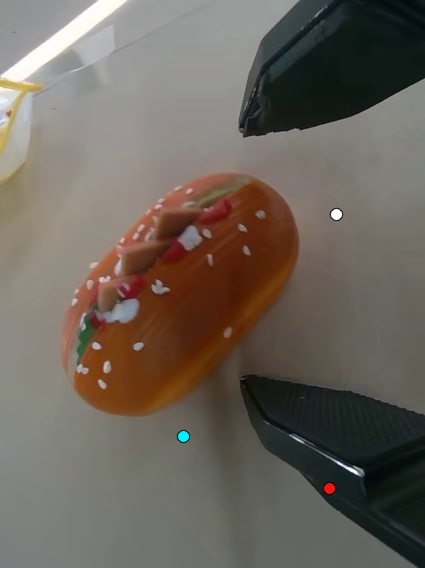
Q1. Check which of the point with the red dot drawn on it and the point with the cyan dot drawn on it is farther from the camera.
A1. the point with the cyan dot drawn on it

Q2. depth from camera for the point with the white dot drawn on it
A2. 0.109 m

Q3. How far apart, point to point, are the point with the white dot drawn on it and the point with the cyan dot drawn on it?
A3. 0.083 m

